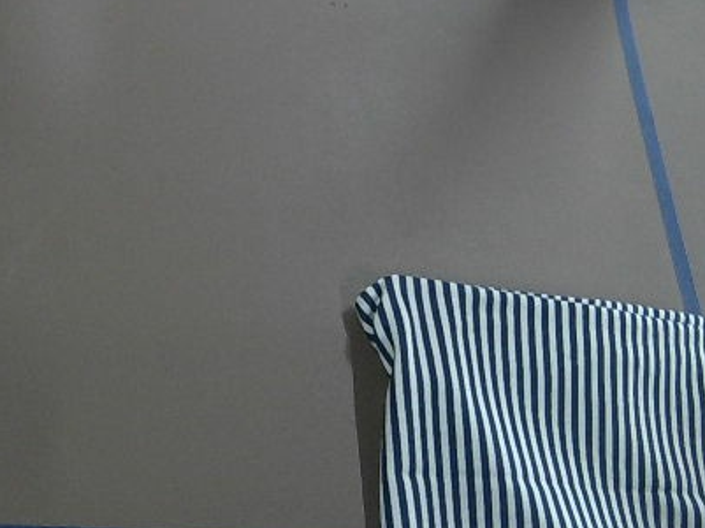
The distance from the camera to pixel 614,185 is 17.5 inches.
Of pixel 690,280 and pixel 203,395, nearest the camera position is pixel 203,395.
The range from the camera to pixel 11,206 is 12.7 inches.
